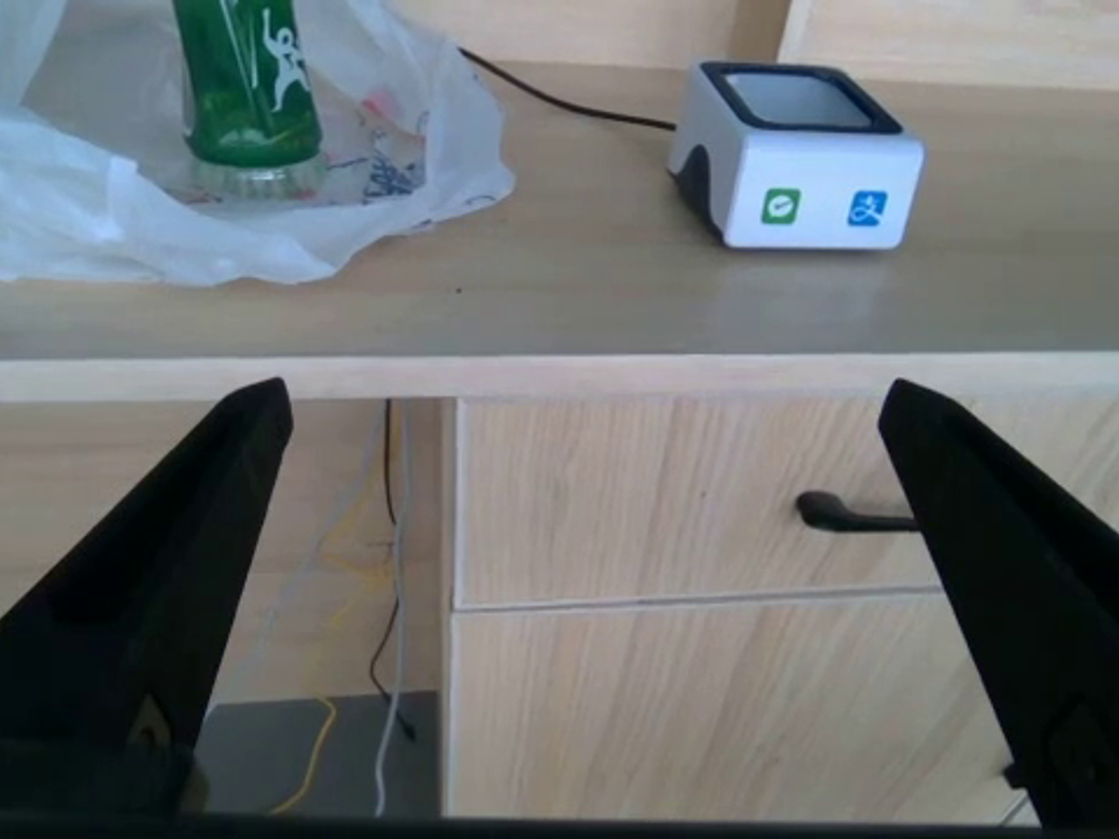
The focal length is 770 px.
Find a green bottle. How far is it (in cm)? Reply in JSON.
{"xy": [252, 117], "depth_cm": 37.4}
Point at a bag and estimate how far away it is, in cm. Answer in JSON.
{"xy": [40, 187], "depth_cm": 26.2}
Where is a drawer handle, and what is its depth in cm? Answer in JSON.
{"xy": [828, 516], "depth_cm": 36.7}
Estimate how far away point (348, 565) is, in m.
0.96
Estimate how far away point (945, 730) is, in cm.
51.4
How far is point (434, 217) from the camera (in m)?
0.36
